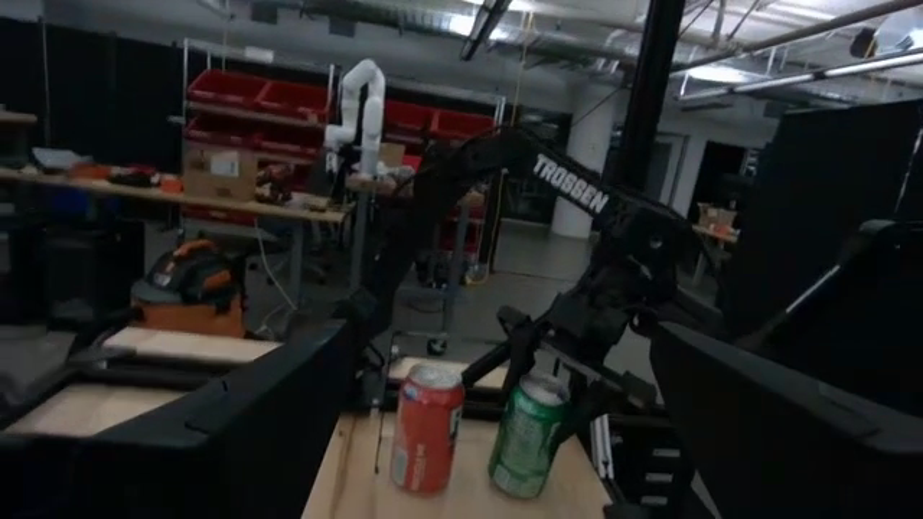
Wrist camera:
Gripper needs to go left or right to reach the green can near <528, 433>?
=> Hmm, right.
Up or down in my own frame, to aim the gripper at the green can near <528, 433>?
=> You'd move down.
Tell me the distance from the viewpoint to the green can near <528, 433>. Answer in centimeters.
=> 46.9 centimetres, roughly.
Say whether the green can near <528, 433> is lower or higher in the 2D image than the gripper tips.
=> The green can near <528, 433> is lower in the 2D image.
